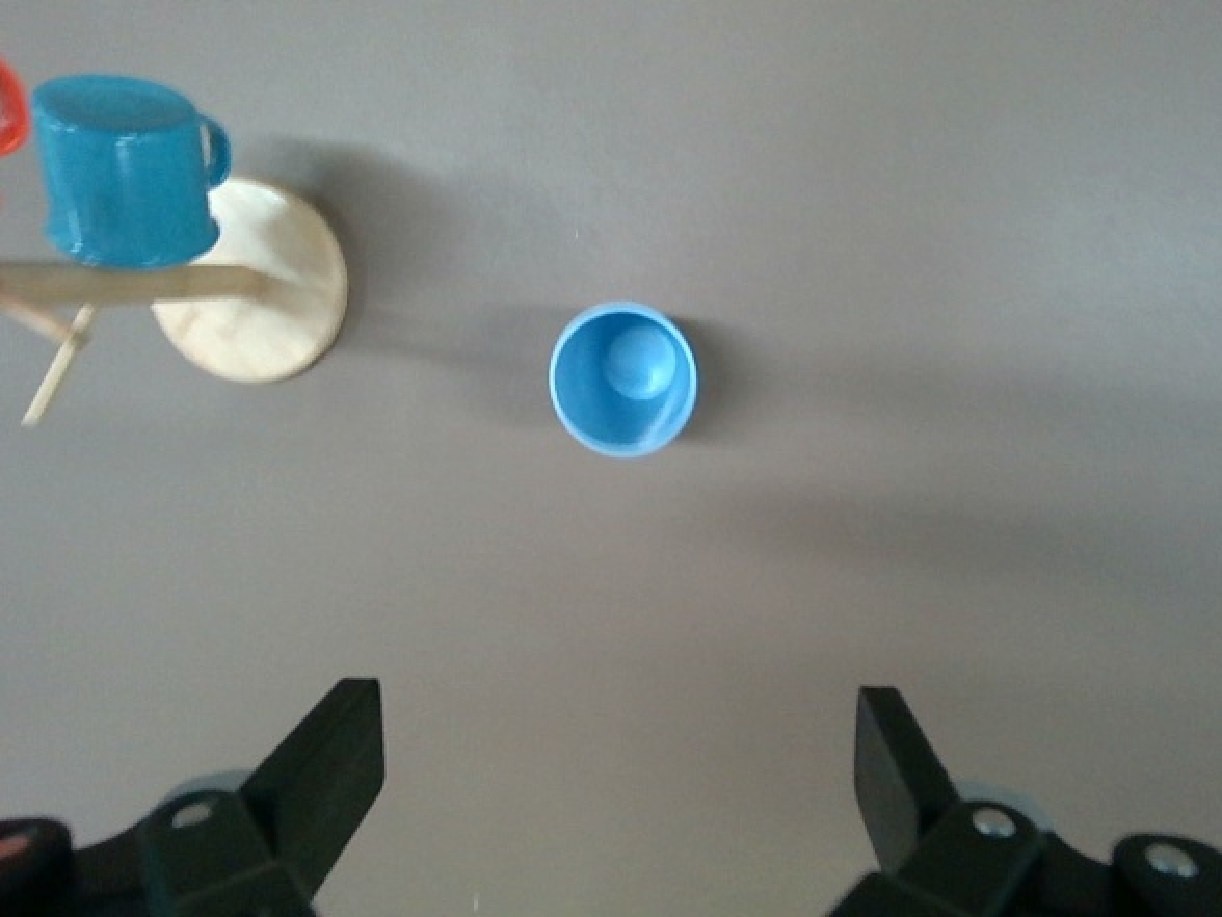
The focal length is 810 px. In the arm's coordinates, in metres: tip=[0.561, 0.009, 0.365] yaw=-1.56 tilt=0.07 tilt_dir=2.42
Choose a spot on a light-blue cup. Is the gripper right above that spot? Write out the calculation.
Light-blue cup: pixel (620, 364)
Going straight down, the gripper lands at: (682, 442)
Gap right in the image ~ -0.039 m
Gap up in the image ~ 0.052 m
Image right, in the arm's axes = (cos(yaw), sin(yaw)) = (cos(-1.56), sin(-1.56)) = (0.011, -1.000)
Image up, in the arm's axes = (-sin(yaw), cos(yaw)) = (1.000, 0.011)
Move = gap right * image right + gap up * image up = -0.039 * (0.011, -1.000) + 0.052 * (1.000, 0.011) = (0.052, 0.040) m
New position = tip + move = (0.561, 0.009) + (0.052, 0.040) = (0.613, 0.049) m
Length of the move = sqrt(0.052**2 + 0.040**2) = 0.066 m
Lined up (within 0.02 m)? 0.066 >= 0.02, so no
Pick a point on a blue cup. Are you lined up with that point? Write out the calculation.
Blue cup: pixel (131, 156)
Going straight down, the gripper lands at: (682, 442)
Gap right in the image ~ -0.242 m
Gap up in the image ~ 0.161 m
Image right, in the arm's axes = (cos(yaw), sin(yaw)) = (cos(-1.56), sin(-1.56)) = (0.011, -1.000)
Image up, in the arm's axes = (-sin(yaw), cos(yaw)) = (1.000, 0.011)
Move = gap right * image right + gap up * image up = -0.242 * (0.011, -1.000) + 0.161 * (1.000, 0.011) = (0.158, 0.244) m
New position = tip + move = (0.561, 0.009) + (0.158, 0.244) = (0.719, 0.253) m
Length of the move = sqrt(0.158**2 + 0.244**2) = 0.291 m
Lined up (within 0.02 m)? 0.291 >= 0.02, so no
